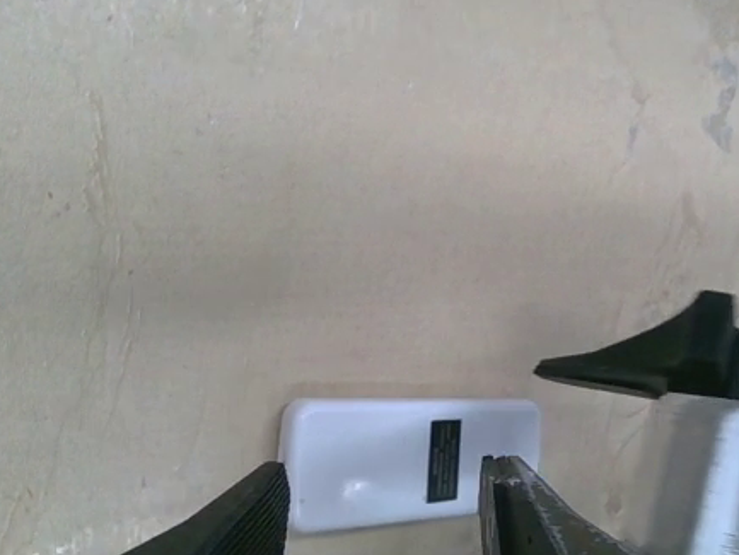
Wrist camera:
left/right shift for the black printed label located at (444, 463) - Right by 0.013 m
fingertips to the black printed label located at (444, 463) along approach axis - 0.098 m
